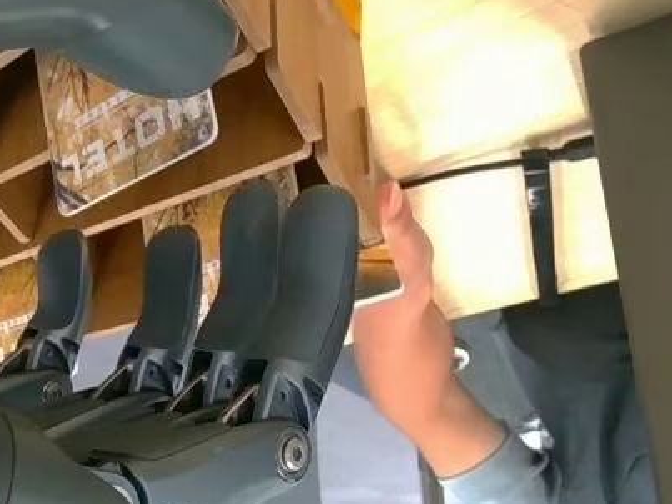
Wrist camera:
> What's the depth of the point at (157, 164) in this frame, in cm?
The range from the camera to the point at (157, 164) is 16.1 cm.
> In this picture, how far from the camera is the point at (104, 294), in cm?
The point at (104, 294) is at a depth of 22.5 cm.
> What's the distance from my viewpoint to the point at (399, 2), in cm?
From where the picture was taken, the point at (399, 2) is about 28.6 cm away.
